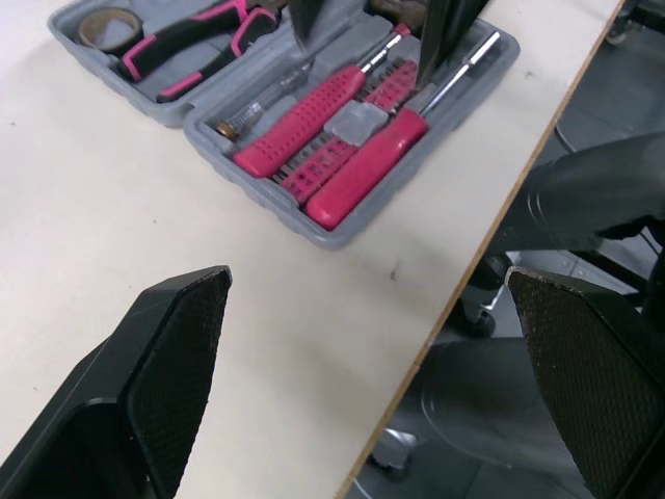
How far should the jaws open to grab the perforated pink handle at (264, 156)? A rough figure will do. Roughly 2 cm
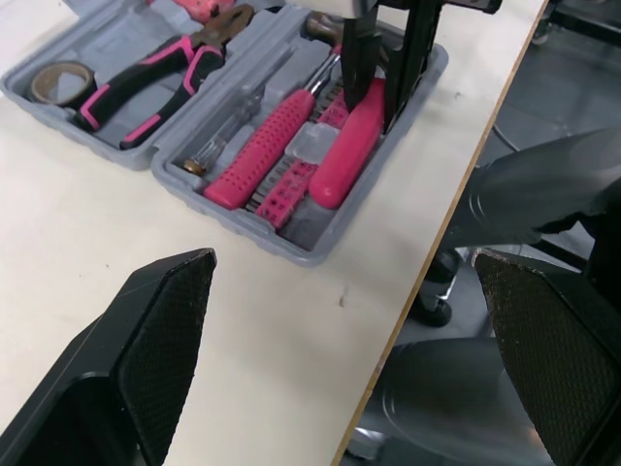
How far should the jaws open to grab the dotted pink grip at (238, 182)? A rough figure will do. Roughly 2 cm
